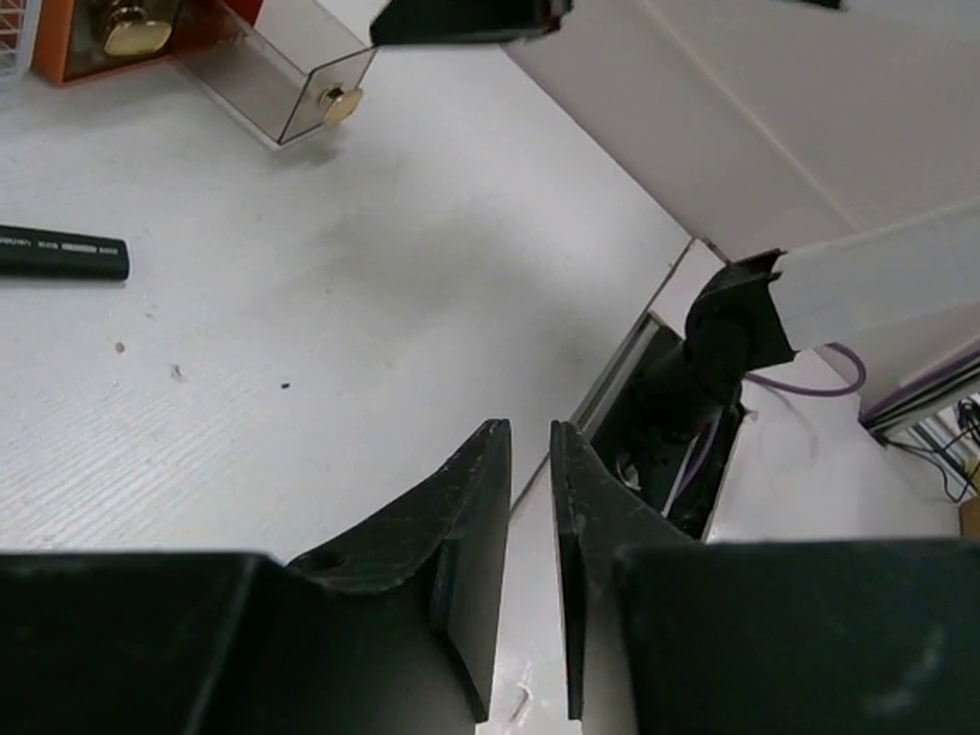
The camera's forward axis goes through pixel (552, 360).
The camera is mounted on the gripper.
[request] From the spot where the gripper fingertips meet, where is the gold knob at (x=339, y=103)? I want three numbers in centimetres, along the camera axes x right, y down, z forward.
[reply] (-14.3, -19.6, 31.8)
